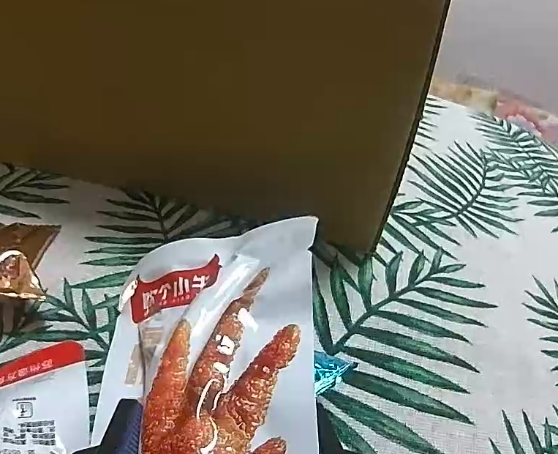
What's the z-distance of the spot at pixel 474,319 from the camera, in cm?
~17.7 centimetres
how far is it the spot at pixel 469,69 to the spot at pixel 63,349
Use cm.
~209.2 centimetres
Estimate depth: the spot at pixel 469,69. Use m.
~1.835 metres
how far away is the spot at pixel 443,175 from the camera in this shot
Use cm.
~26.3 centimetres
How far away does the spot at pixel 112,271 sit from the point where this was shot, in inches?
~6.7 inches
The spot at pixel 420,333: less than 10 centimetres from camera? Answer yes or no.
No
